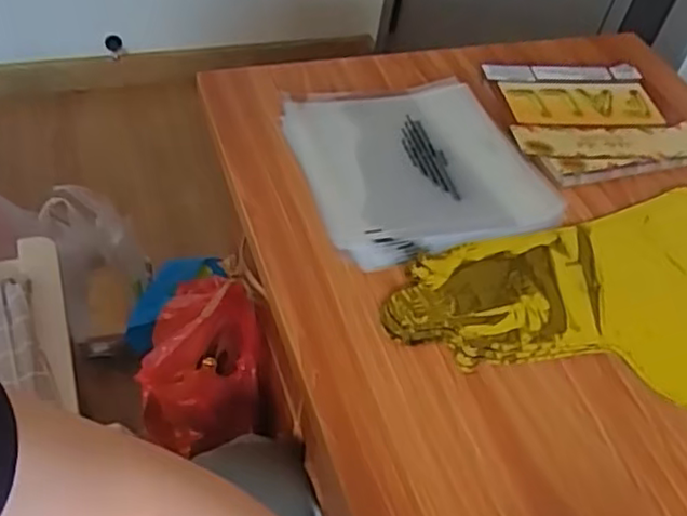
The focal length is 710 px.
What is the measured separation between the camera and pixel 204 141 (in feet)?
5.99

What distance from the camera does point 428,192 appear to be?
65.8 cm

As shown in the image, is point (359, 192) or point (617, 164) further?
point (359, 192)

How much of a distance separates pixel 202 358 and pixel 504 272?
0.33 metres

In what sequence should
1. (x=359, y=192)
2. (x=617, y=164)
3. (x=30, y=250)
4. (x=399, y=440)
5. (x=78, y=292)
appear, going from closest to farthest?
(x=399, y=440) → (x=617, y=164) → (x=359, y=192) → (x=30, y=250) → (x=78, y=292)

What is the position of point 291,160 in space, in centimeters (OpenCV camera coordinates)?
(-4.9, -9.1, 66.3)

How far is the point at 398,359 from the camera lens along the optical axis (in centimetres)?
52.9

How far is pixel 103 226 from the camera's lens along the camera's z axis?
1.39 metres

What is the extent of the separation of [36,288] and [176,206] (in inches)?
37.22

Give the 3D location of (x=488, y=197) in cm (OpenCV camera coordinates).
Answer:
(13.2, -5.5, 65.5)

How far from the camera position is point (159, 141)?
71.85 inches

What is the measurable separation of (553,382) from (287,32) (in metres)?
1.70

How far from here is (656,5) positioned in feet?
3.64

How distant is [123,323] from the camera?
135.8 cm

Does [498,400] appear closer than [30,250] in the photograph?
Yes

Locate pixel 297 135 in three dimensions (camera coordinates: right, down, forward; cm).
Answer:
(-4.9, -12.8, 74.7)

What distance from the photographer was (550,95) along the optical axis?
777mm

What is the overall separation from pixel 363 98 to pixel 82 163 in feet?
4.27

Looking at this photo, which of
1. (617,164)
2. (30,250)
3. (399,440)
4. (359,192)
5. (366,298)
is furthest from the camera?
(30,250)

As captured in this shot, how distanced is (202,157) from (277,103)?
117.0 centimetres

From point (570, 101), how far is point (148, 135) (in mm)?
1293

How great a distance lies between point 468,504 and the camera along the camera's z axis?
46.2cm

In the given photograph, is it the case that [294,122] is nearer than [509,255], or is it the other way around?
[509,255]
